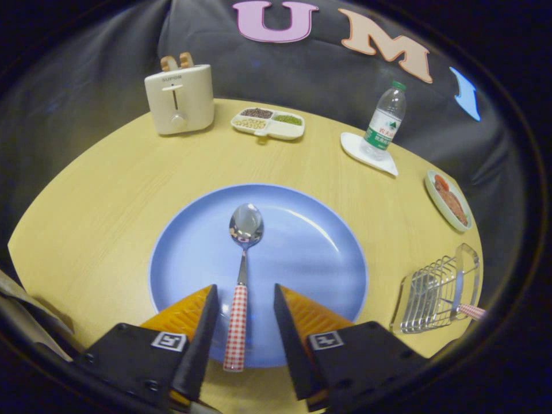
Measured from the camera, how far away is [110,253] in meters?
0.159

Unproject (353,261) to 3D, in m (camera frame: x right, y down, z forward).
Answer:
(0.084, 0.065, 0.181)

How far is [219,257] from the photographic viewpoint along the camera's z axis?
0.176m

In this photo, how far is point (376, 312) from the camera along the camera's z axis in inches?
6.49

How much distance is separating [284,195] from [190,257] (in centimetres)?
13.5

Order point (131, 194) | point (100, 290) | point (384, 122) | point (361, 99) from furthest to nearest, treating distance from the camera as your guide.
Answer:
point (361, 99)
point (384, 122)
point (131, 194)
point (100, 290)

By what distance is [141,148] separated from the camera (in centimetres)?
30.0

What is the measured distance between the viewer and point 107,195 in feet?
0.700

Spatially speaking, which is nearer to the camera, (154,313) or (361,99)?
(154,313)

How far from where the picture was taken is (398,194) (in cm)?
31.7

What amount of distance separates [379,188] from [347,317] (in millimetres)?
268

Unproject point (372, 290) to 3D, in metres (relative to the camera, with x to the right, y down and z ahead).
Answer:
(0.120, 0.111, 0.184)

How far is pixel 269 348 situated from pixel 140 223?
8.68 inches

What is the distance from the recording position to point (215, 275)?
16.3 centimetres

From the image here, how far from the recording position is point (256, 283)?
16.7cm

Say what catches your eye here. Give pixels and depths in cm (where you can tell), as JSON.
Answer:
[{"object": "checked handle", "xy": [470, 311]}, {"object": "wire cutlery holder", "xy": [439, 294]}, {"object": "cream toaster", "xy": [179, 98], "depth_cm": 26.3}, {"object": "round wooden table", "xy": [108, 207], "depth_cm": 20.0}, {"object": "metal spoon", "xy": [240, 270], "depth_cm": 16.3}, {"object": "water bottle", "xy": [385, 121]}]

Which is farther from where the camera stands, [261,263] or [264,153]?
[264,153]

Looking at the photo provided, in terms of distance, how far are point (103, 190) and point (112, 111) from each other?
0.630m
